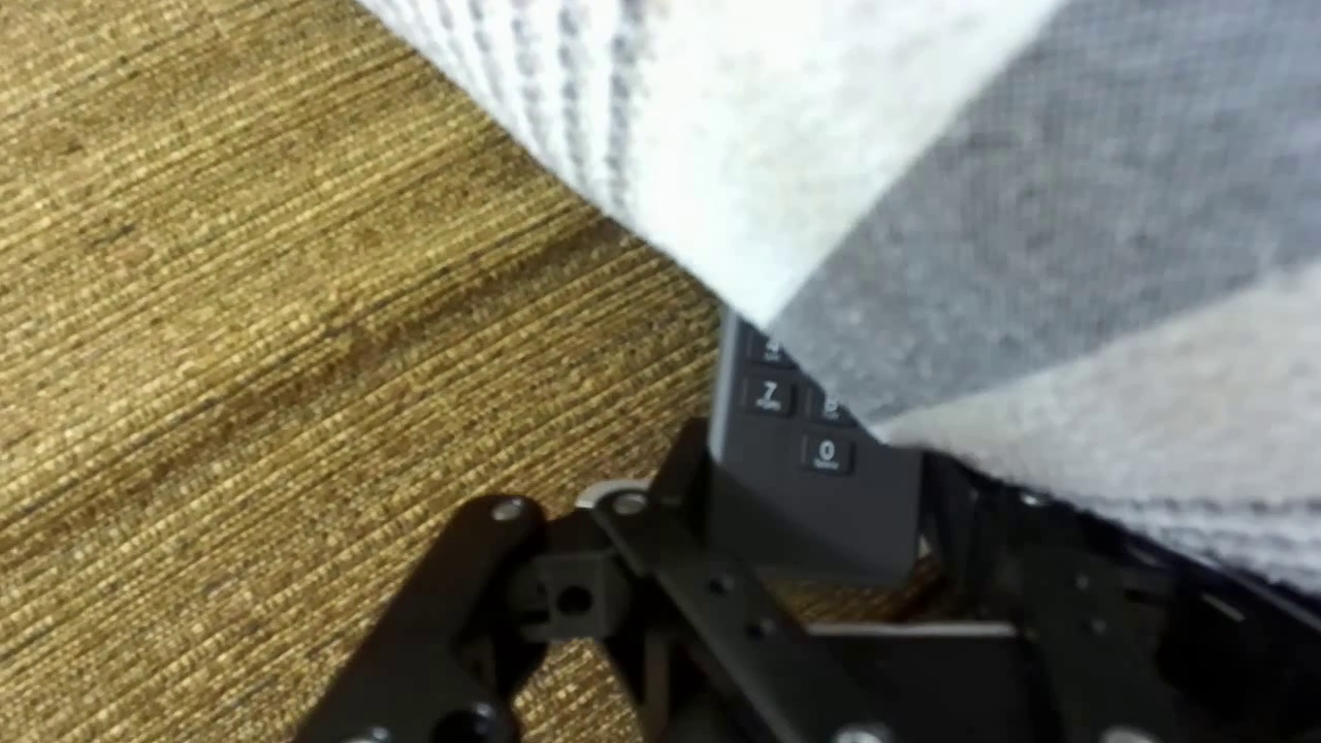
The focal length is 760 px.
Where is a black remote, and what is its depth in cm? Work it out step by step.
Pixel: (801, 521)
Edges: (708, 439), (920, 466)
Apparent size = √((920 - 708)² + (466 - 439)²) = 214 px
Actual size ≈ 4.1 cm
Depth = focal length · actual size / apparent size = 760 · 4.1 / 214 = 14.6 cm
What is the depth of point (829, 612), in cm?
16.5
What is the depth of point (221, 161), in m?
0.16
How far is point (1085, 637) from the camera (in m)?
0.09
